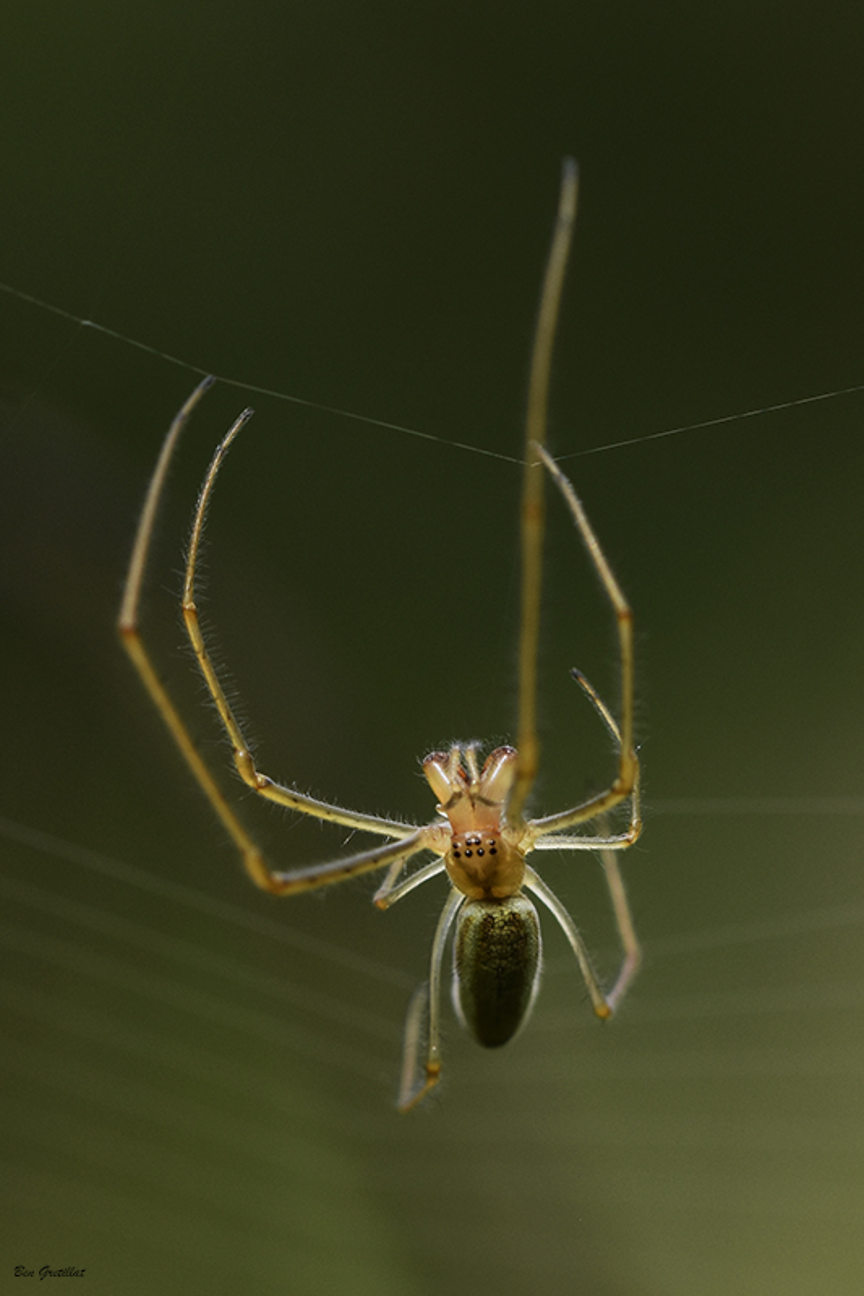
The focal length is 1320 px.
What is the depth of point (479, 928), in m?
0.036
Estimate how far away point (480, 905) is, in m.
0.036
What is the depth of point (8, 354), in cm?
4.4
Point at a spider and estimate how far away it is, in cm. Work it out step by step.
Location: (456, 776)
Endpoints: (488, 1042), (566, 166)
Size in the image = √((566 - 488)² + (1042 - 166)²) = 879 px
Actual size ≈ 2.4 cm
Distance from the camera = focal length × actual size / size in the image = 1320 × 2.4 / 879 = 3.6 cm
